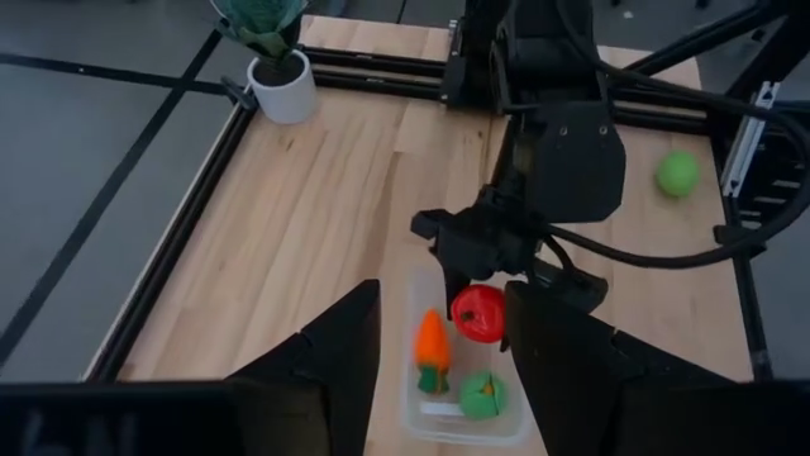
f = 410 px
1. The carrot — how wide is it in reality (millimetres)?
38mm
2. Taking depth into account, what's the distance between the carrot located at (432, 350) and the potted plant located at (260, 24) (millimetres)?
471mm
3. How long is the carrot at its longest point (millimetres)?
89mm
4. What's the camera depth reading for the carrot (millimetres)?
446mm
